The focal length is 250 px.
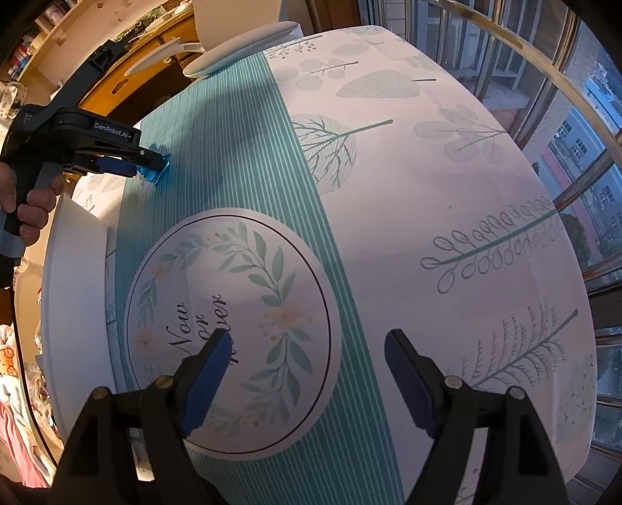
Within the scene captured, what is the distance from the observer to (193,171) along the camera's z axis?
0.718ft

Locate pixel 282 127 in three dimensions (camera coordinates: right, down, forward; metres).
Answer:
(-0.027, -0.119, 0.210)

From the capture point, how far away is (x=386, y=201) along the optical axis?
0.546 feet

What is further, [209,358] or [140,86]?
[140,86]

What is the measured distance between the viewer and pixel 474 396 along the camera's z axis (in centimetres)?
5.8

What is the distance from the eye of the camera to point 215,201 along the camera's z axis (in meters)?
0.199

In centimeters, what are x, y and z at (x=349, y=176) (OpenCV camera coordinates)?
(2.9, -5.8, 17.9)

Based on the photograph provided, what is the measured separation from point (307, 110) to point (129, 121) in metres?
1.394

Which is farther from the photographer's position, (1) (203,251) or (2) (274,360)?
(1) (203,251)

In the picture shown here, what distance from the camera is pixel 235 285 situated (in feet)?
0.560

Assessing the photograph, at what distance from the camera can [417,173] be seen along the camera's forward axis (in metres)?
0.168

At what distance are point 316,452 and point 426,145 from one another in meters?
0.245

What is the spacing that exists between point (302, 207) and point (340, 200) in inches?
1.11

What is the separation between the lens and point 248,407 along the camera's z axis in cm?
14.1

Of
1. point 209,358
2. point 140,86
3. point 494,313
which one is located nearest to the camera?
point 209,358

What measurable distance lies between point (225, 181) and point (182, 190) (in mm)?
52

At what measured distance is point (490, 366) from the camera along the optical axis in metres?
0.117
